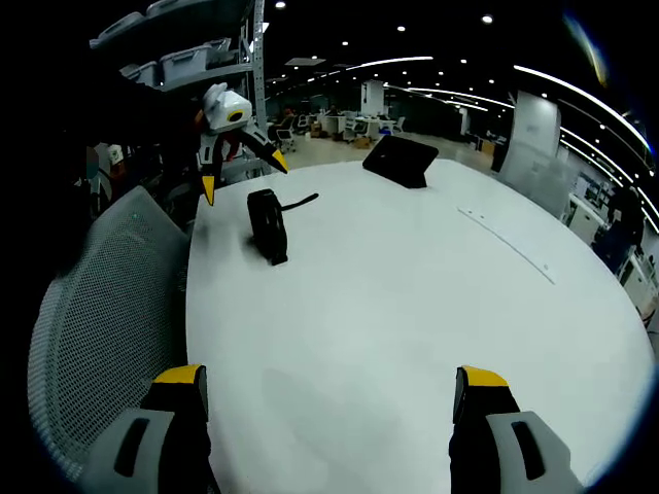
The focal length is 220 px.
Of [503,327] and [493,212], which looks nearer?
[503,327]

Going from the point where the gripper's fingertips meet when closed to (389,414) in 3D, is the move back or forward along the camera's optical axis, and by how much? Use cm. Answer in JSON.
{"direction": "forward", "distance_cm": 2.4}

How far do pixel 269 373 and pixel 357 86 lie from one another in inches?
255.27

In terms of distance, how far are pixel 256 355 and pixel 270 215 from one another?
0.635ft

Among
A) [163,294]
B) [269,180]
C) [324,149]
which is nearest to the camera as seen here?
[163,294]

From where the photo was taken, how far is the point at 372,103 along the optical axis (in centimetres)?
451.9

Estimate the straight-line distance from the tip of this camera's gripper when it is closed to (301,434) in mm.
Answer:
88

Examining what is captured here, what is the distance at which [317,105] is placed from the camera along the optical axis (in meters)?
4.753

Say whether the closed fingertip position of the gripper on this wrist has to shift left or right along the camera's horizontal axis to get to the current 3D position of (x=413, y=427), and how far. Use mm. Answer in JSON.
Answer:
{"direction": "right", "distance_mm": 66}

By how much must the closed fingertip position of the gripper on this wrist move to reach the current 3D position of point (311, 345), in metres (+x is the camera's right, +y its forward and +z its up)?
(-0.024, 0.079, -0.023)

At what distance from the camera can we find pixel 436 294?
249mm

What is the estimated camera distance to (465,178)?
0.604m

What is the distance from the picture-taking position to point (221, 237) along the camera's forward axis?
352mm

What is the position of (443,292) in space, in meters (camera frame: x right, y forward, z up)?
(0.143, 0.250, -0.041)

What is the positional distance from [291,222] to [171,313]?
9.87 inches

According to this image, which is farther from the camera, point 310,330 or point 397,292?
point 397,292

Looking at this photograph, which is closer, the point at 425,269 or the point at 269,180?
the point at 425,269

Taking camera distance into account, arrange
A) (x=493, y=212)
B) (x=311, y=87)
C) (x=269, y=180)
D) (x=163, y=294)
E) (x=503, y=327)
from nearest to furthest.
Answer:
(x=503, y=327) → (x=163, y=294) → (x=493, y=212) → (x=269, y=180) → (x=311, y=87)

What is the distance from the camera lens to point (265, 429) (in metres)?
0.138

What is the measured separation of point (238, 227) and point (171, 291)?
168mm

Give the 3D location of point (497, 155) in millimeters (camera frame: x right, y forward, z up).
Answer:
(3678, 3361, 2312)

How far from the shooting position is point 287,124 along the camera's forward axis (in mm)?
4211

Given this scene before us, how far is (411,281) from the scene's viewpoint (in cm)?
26.7

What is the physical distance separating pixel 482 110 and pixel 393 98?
2.452 m

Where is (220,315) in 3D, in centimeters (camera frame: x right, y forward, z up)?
(-13.1, 23.0, -6.5)

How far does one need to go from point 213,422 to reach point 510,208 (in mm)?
752

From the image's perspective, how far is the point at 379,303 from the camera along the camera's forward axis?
243 millimetres
